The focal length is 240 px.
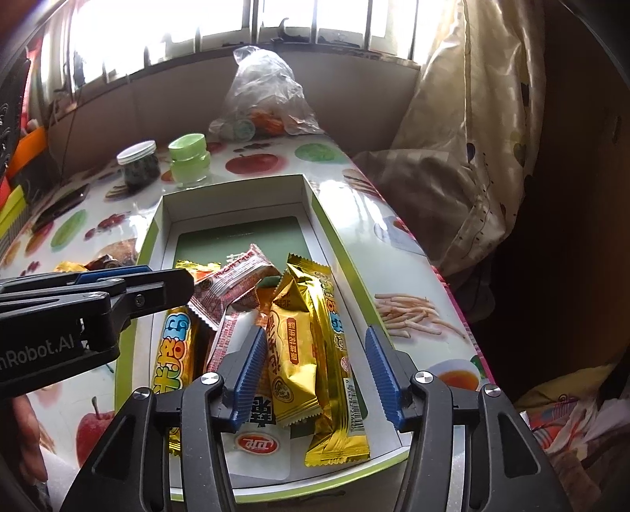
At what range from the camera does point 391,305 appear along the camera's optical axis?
16.9 cm

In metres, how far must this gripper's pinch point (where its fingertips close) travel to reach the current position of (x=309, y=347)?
0.013

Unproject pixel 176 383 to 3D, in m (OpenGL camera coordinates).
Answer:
(-0.072, -0.061, -0.102)

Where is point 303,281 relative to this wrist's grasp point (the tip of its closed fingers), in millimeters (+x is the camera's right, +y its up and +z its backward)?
(-7, 29, -16)

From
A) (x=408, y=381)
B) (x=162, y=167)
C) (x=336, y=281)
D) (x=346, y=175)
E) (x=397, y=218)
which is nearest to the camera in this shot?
(x=408, y=381)

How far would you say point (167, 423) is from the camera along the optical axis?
6.0 centimetres

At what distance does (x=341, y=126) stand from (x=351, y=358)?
0.598 metres

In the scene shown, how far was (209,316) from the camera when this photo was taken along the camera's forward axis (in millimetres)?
128

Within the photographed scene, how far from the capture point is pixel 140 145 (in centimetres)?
28.2

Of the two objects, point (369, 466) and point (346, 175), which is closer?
point (369, 466)

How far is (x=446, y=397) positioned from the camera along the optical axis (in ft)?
0.205

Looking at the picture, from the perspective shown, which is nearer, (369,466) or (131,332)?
(369,466)

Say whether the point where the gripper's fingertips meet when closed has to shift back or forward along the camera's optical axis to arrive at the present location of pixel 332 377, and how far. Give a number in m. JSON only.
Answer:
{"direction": "back", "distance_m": 0.019}

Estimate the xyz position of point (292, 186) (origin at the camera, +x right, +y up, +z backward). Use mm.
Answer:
(-22, 84, -236)

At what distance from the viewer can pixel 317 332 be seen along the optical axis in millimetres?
125

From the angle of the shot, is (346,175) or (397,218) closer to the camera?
(397,218)

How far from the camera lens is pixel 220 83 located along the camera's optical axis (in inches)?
16.39

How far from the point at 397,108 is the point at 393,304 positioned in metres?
0.615

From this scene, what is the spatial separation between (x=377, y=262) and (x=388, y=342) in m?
0.108

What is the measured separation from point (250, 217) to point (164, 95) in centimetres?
50.4

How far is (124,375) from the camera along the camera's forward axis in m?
0.092

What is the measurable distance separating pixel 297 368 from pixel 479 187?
529mm

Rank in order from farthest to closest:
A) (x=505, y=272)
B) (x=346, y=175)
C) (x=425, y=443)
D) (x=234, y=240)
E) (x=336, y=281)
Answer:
(x=505, y=272) > (x=346, y=175) > (x=234, y=240) > (x=336, y=281) > (x=425, y=443)

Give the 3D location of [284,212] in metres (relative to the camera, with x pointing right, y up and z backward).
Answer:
(-0.030, 0.056, -0.239)

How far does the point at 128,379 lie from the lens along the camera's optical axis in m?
0.095

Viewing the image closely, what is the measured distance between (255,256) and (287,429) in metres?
0.109

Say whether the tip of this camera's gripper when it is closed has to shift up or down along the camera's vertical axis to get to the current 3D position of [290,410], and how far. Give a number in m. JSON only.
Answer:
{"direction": "down", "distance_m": 0.032}
